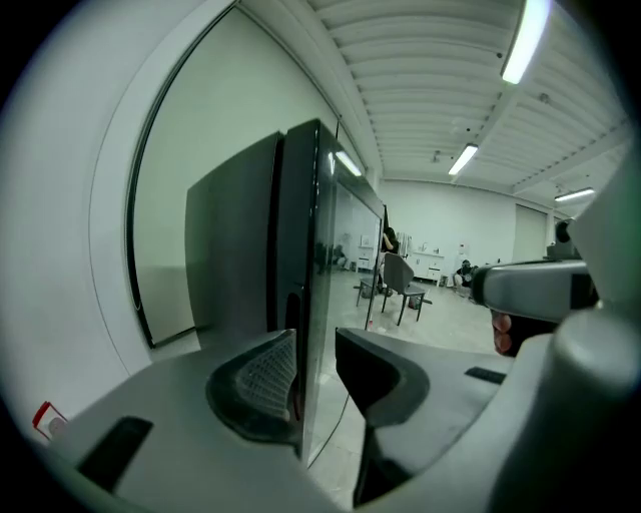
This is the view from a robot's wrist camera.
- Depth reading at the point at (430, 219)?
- Roughly 3.61 metres.
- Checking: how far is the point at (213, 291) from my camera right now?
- Roughly 0.23 metres.
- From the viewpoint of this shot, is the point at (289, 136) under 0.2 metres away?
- Yes.
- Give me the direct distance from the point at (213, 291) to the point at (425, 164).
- Roughly 4.61 metres.
